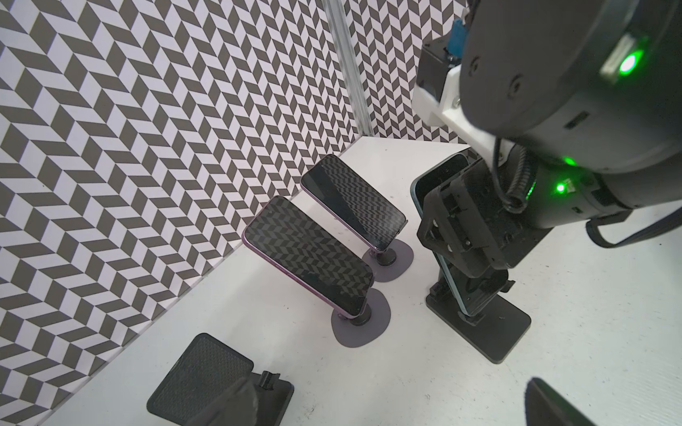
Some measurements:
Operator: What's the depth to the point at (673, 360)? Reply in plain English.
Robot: Around 203 mm.
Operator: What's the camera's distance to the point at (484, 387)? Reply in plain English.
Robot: It's roughly 250 mm from the lens.
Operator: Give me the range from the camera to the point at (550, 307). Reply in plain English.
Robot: That's 282 mm.
